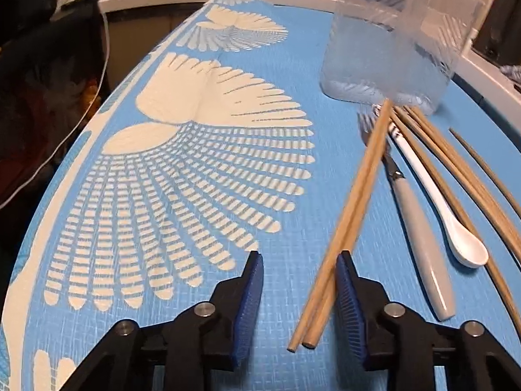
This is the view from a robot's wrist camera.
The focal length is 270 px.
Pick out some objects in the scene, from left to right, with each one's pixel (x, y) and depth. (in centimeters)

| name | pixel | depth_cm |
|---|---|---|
| wooden chopstick | [322, 289] | 12.5 |
| fork with beige handle | [428, 256] | 13.9 |
| white spoon | [469, 250] | 14.2 |

